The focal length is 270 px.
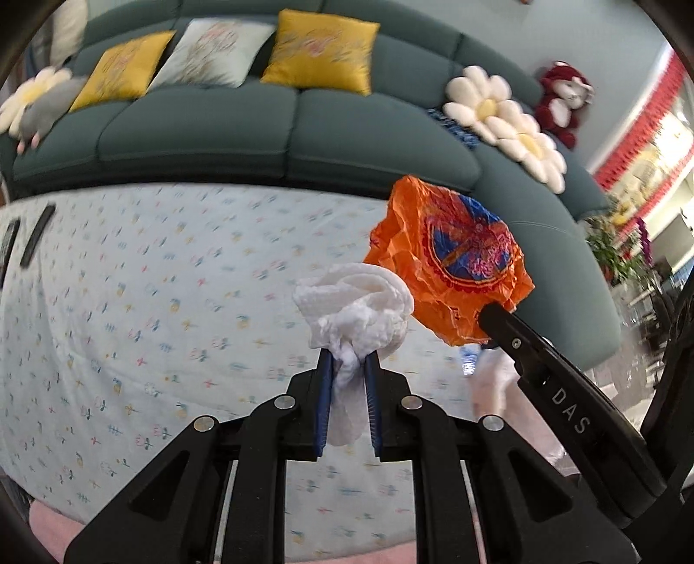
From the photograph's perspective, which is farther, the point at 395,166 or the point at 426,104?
the point at 426,104

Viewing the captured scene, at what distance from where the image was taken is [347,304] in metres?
0.12

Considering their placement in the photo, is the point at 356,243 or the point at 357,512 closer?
the point at 357,512

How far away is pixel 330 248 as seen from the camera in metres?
0.41

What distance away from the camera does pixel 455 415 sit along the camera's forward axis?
0.32m

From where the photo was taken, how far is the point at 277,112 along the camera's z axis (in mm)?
702

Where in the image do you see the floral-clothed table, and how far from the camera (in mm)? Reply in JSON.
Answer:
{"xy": [130, 330], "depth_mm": 256}

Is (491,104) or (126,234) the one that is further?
(491,104)

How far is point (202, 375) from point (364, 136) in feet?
2.54

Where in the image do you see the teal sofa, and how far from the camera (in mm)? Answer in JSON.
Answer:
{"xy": [356, 130], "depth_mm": 746}

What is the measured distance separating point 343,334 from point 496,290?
10.5cm

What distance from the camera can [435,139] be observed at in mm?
846

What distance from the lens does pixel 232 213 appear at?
1.285 ft

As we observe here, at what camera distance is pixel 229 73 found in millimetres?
673

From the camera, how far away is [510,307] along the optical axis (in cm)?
15.5

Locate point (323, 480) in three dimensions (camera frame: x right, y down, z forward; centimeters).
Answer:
(-2.7, 22.3, 23.9)

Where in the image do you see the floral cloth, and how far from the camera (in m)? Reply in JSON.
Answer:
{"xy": [152, 304], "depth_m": 0.283}

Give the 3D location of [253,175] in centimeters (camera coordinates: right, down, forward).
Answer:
(-29.9, -33.9, 76.2)

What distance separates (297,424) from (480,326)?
12.2cm

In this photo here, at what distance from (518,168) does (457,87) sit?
498mm
